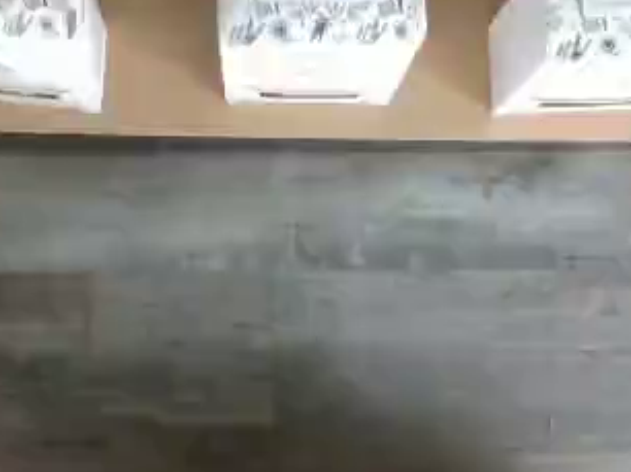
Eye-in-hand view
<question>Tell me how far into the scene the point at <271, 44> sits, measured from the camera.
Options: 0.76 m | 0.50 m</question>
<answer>0.76 m</answer>
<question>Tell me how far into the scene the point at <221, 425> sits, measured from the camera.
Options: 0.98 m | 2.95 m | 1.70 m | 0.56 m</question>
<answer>0.98 m</answer>
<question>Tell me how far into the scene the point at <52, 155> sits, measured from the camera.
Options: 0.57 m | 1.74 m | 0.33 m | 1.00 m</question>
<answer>1.00 m</answer>
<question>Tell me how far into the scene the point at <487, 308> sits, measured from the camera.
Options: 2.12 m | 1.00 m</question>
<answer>1.00 m</answer>
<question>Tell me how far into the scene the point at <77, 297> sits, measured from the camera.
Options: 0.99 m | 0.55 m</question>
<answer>0.99 m</answer>
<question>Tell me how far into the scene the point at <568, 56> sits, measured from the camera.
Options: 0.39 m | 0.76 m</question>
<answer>0.76 m</answer>
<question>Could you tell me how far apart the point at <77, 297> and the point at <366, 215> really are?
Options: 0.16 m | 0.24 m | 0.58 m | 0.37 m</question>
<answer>0.24 m</answer>
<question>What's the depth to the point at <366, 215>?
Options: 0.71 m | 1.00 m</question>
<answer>1.00 m</answer>
